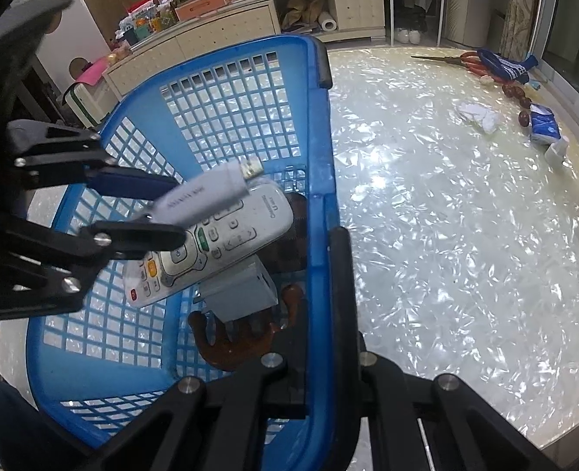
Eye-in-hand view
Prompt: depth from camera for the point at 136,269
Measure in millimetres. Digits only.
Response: 175

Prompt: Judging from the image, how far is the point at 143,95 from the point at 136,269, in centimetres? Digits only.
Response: 15.4

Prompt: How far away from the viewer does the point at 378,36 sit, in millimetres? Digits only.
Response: 1227

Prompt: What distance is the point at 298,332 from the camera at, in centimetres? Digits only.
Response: 8.9

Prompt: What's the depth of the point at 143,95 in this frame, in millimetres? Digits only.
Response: 196

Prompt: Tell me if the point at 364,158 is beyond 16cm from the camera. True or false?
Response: true

